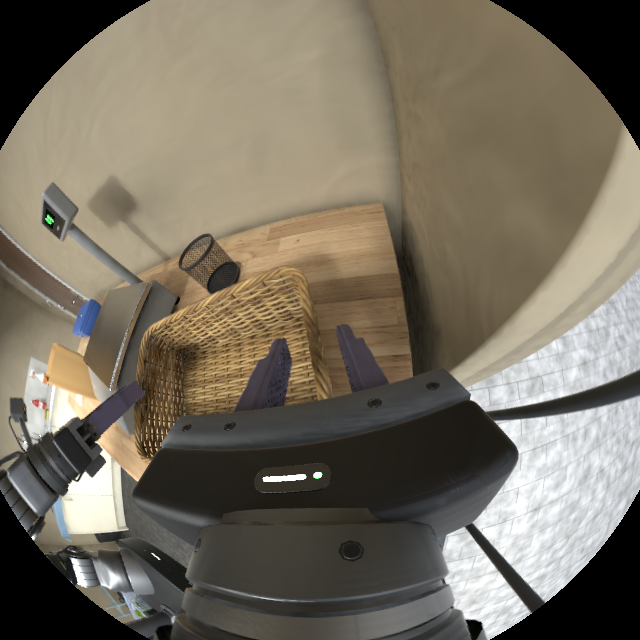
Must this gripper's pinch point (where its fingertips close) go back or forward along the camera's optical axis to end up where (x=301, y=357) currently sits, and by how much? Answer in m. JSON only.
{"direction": "forward", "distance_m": 0.101}

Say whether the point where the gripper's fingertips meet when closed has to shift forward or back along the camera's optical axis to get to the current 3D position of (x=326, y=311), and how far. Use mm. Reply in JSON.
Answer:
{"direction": "forward", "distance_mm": 130}

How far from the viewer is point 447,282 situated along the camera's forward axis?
200mm

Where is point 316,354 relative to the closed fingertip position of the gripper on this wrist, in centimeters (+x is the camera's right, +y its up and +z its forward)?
(0.3, -0.9, 0.0)

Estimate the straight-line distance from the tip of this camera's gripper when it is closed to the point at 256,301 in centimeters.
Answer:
12.6

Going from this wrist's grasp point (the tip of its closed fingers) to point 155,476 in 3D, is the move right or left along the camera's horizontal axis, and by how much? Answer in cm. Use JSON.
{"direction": "left", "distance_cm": 4.5}

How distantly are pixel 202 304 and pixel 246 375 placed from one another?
119mm

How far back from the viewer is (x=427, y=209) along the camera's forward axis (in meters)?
0.221

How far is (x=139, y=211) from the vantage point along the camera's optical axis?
37.4 centimetres

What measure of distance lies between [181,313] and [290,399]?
0.192m

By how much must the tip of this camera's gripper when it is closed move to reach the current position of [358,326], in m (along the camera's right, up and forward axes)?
(0.057, 0.012, 0.106)

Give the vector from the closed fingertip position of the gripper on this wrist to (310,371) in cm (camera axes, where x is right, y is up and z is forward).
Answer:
(-0.7, -4.6, 9.1)

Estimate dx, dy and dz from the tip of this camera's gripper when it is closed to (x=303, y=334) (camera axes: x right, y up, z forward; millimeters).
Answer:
(-17, 1, 116)

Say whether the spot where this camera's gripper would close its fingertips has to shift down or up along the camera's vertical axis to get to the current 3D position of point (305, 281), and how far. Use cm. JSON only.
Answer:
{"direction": "up", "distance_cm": 6.0}

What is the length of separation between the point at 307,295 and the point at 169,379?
284 millimetres

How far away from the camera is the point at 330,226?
39.3 cm

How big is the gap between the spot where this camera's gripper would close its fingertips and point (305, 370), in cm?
10.3

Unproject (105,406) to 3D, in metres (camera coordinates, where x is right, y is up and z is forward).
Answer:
(-0.261, -0.105, 0.158)

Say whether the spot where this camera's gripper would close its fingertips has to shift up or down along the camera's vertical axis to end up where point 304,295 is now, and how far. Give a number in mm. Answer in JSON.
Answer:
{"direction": "up", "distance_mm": 45}

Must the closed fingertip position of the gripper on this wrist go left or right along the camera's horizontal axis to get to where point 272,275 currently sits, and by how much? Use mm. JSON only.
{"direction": "left", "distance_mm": 49}
